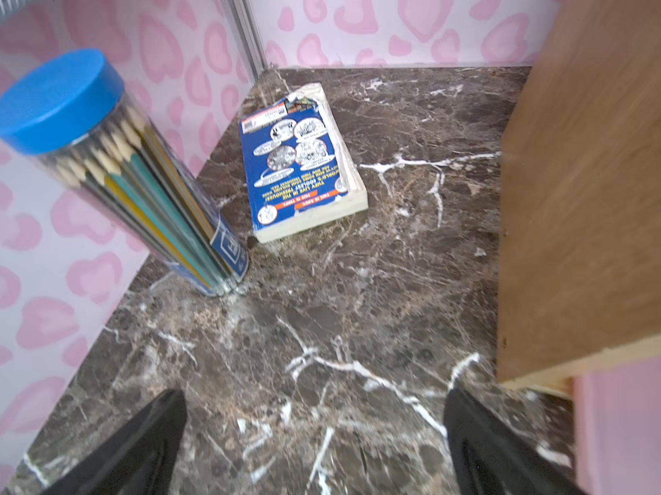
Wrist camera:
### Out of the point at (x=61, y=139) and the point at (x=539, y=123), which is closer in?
point at (x=61, y=139)

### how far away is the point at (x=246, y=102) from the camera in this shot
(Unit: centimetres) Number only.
45.9

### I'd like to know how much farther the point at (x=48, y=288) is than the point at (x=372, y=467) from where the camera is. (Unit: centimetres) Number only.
7.8

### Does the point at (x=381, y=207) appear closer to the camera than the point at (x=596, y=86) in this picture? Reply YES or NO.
NO

